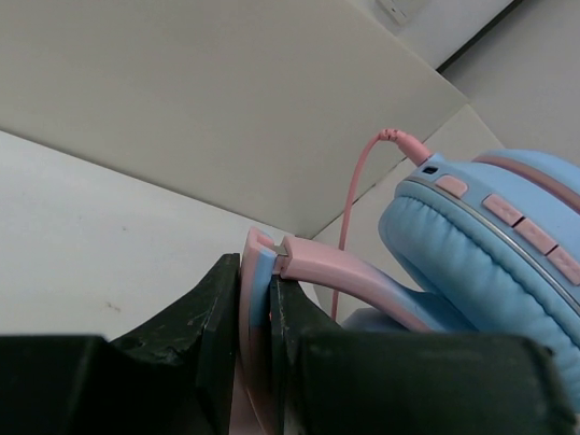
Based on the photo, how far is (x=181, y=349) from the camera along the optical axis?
69mm

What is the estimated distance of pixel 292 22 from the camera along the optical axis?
695 mm

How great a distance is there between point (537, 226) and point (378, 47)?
74.9 centimetres

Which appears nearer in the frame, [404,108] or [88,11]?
[88,11]

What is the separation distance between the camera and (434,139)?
1.009 m

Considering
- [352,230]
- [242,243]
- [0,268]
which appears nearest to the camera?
[0,268]

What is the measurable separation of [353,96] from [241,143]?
0.247 meters

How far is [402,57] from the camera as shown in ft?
2.675

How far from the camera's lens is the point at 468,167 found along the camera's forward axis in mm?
123

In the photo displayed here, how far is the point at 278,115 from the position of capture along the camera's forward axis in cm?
84.4

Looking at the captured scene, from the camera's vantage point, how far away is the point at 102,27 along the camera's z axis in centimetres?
61.6

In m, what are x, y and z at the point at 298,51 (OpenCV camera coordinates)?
(0.015, -0.291, 0.742)

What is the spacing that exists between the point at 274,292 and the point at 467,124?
95.4 centimetres

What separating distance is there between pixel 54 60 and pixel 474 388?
0.756m

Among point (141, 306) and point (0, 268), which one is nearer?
point (0, 268)

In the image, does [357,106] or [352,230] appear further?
[352,230]

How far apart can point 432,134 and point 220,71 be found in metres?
0.540

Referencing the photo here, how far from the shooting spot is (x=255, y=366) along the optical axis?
116mm

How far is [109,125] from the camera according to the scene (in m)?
0.755

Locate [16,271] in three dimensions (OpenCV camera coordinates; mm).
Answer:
(-385, 77, 573)

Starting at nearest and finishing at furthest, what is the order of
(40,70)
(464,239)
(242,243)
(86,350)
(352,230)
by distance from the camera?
(86,350)
(464,239)
(40,70)
(242,243)
(352,230)

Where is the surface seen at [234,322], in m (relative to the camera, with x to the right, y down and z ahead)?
(-0.017, 0.032, 0.126)

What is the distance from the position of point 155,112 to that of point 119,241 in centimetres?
24.2
